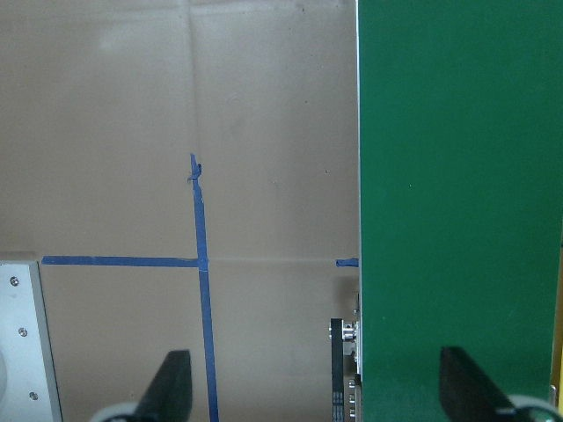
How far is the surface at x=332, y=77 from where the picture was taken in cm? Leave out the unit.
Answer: 37.2
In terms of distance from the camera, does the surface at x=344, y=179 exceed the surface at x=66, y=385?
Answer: No.
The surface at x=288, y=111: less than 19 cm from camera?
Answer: No.
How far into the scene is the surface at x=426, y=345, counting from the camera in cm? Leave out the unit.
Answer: 33.1
